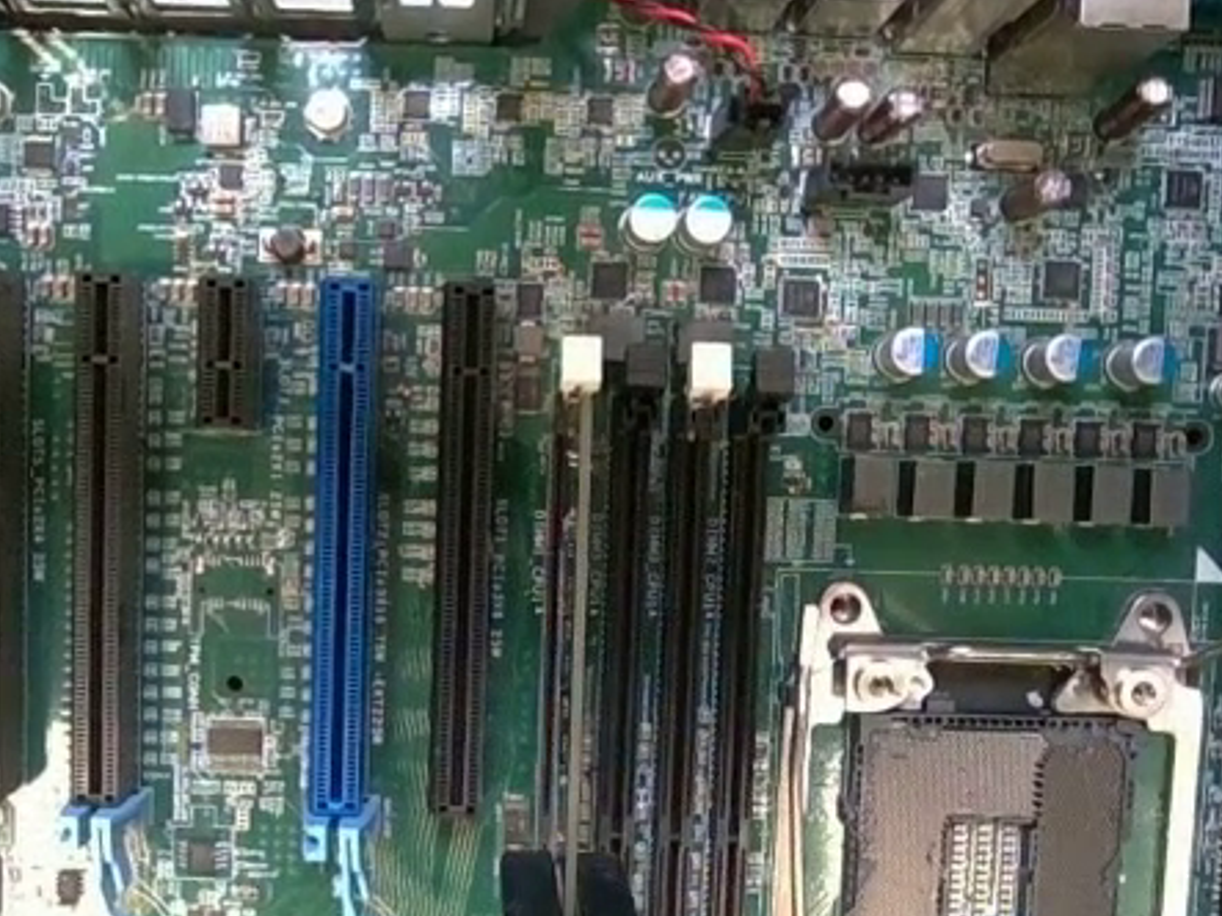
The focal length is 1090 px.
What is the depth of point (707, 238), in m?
0.180
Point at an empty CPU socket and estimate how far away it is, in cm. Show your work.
Position in the image: (994, 837)
Edges: (851, 853), (1117, 875)
Span in the image = sqrt((1117 - 851)^2 + (875 - 853)^2) = 267 px
Actual span: about 4.9 cm
Distance from the camera = focal length * actual span / span in the image = 1090 * 4.9 / 267 = 20.0 cm
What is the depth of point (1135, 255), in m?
0.189
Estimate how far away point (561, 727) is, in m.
0.192
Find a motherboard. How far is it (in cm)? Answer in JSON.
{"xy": [260, 713], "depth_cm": 19.3}
